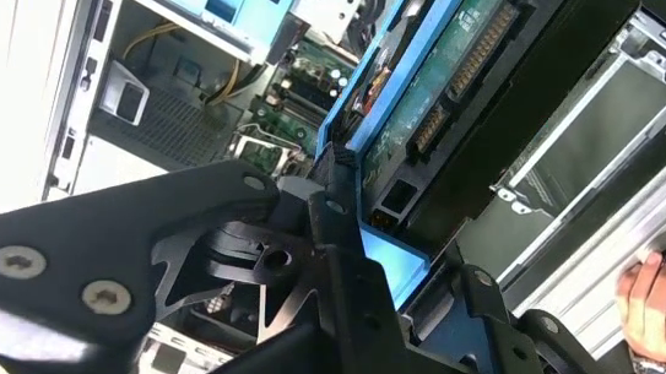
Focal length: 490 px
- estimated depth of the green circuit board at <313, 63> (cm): 43.9
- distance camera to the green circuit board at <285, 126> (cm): 47.5
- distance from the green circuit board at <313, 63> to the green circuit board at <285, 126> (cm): 6.9
